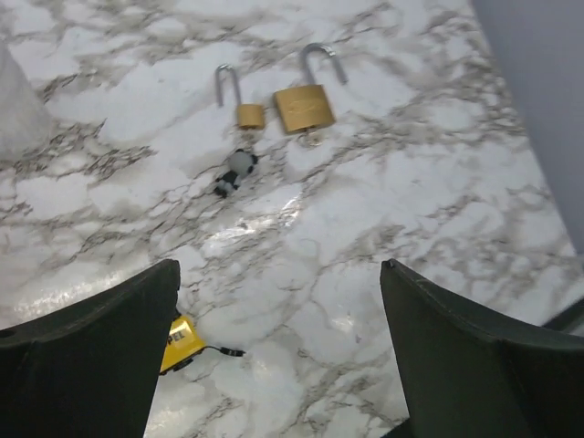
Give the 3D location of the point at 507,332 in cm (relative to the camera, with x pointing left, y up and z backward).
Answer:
(-4.5, -2.3, -7.5)

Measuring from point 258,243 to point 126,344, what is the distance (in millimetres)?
287

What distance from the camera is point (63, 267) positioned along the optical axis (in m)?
0.322

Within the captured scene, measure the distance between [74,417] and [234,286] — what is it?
294 mm

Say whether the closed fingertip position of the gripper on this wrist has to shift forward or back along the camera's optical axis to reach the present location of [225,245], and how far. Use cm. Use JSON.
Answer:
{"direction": "forward", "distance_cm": 22.7}

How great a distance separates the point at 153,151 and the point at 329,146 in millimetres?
204

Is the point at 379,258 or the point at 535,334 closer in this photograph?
the point at 535,334

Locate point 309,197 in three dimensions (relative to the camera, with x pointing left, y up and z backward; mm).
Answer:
(-18, 30, -420)

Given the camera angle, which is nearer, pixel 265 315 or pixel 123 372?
pixel 123 372

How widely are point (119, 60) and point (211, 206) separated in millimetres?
182

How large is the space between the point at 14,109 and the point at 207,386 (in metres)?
0.286

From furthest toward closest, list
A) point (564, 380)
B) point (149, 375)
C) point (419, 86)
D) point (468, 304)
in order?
point (419, 86) > point (149, 375) > point (468, 304) > point (564, 380)

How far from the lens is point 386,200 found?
1.496ft

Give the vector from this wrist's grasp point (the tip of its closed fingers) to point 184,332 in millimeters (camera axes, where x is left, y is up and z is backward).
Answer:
(93, -80, -174)

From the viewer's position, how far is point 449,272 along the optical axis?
0.470 meters

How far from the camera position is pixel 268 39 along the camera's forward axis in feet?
1.444

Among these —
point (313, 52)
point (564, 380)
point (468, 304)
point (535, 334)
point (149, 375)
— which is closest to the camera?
point (564, 380)

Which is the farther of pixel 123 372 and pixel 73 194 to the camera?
pixel 73 194

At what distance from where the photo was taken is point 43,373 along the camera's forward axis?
6.9 centimetres

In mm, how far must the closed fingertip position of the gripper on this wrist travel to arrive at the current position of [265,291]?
240

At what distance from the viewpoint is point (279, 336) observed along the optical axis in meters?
0.378

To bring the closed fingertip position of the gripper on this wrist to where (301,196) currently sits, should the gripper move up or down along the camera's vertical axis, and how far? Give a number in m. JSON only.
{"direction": "up", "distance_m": 0.050}

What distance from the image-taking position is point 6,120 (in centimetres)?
26.8

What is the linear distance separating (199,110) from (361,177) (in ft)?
0.685

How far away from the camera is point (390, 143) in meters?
0.475

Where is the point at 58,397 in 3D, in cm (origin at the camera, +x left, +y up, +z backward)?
(4.9, -3.6, -7.3)

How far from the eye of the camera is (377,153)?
0.464 m
